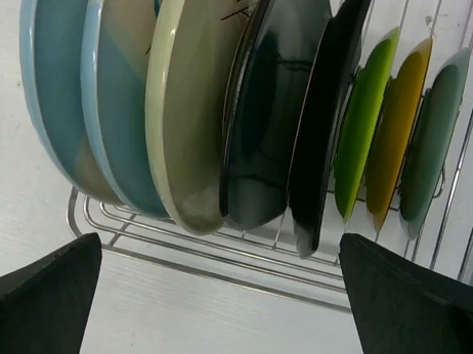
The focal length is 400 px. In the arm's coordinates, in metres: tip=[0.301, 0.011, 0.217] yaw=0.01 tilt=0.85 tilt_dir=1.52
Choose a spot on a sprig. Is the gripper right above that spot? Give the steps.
Sprig: at (234, 13)
Going straight down, the gripper lands at: (209, 219)
Gap right in the picture ≈ 0.014 m
Gap up in the picture ≈ 0.113 m
Picture right, in the arm's axes = (cos(yaw), sin(yaw)) = (cos(0.01), sin(0.01)) = (1.000, 0.010)
Picture up, in the arm's axes = (-sin(yaw), cos(yaw)) = (-0.010, 1.000)
Move = gap right × picture right + gap up × picture up = 0.014 × (1.000, 0.010) + 0.113 × (-0.010, 1.000) = (0.013, 0.113) m
New position = tip + move = (0.301, 0.011) + (0.013, 0.113) = (0.314, 0.124) m
Length of the move = √(0.013² + 0.113²) = 0.114 m
Lined up (within 0.02 m)? 0.114 ≥ 0.02, so no
